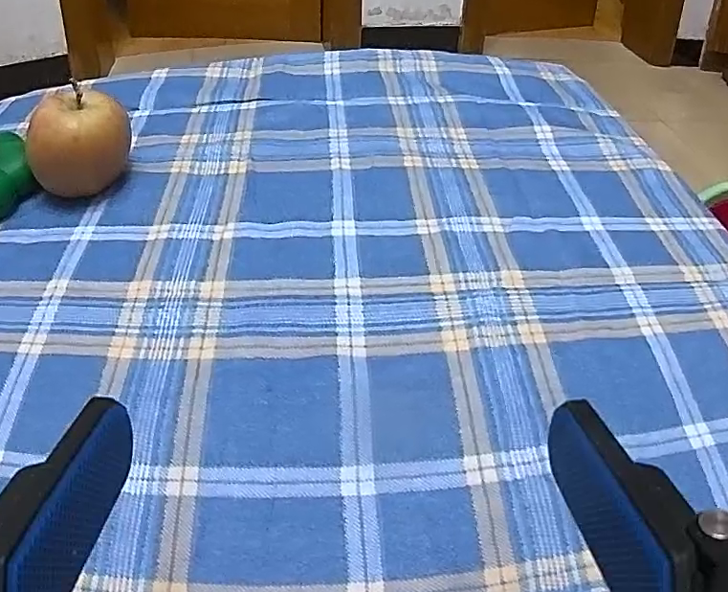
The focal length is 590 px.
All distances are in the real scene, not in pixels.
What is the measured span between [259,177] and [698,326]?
27.0 cm

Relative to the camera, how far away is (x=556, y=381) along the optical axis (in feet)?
0.813

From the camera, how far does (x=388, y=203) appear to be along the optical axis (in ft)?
1.114

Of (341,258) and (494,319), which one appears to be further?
(341,258)

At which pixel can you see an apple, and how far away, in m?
[77,144], 0.302 m

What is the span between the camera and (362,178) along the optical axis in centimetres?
35.7

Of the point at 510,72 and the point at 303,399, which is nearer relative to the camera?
the point at 303,399

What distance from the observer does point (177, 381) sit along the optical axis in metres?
0.239

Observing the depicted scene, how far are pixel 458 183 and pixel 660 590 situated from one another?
12.27 inches

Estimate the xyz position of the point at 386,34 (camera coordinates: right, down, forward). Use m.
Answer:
(0.082, -0.873, 1.843)

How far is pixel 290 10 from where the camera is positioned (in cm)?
192.2

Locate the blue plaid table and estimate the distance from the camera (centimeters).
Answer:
(353, 283), 28.9 centimeters

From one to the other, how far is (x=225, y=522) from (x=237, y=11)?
6.934ft

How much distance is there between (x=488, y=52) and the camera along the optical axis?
2.015 metres

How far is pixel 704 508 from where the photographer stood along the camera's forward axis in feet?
0.655

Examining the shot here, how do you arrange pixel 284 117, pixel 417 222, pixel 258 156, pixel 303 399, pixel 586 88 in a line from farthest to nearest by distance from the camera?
pixel 586 88 → pixel 284 117 → pixel 258 156 → pixel 417 222 → pixel 303 399

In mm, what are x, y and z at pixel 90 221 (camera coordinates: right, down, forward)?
(-160, -41, 317)

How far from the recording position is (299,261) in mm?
300

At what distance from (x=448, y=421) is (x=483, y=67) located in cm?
36.4
